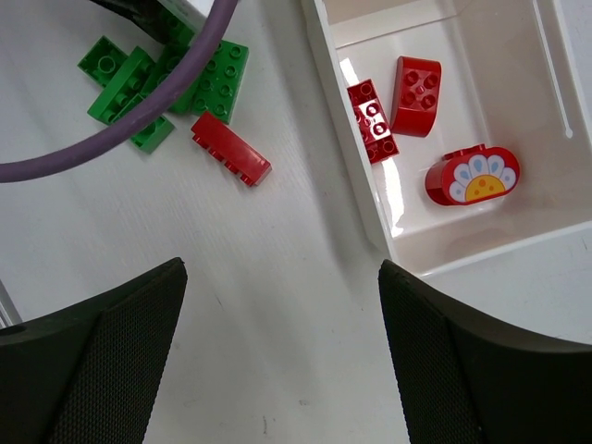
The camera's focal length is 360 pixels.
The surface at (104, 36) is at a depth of 28 centimeters.
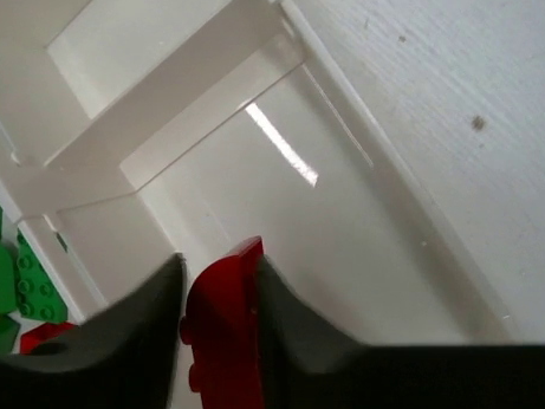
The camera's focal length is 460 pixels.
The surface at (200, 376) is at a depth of 13 centimeters.
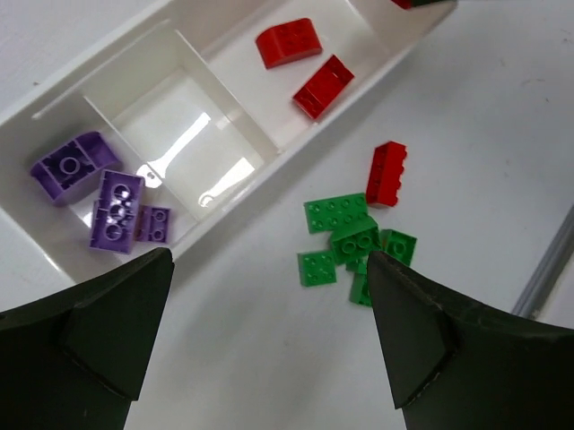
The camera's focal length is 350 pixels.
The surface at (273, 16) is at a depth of 36 centimeters.
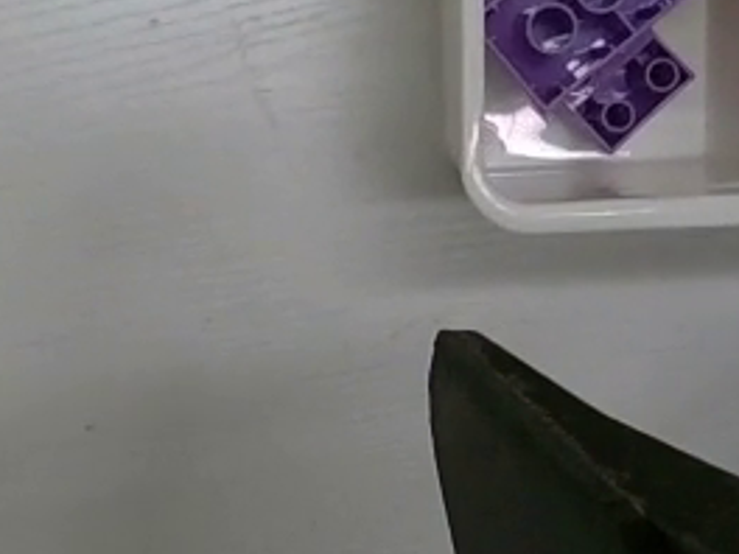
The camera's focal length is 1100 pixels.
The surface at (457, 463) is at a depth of 14 centimeters.
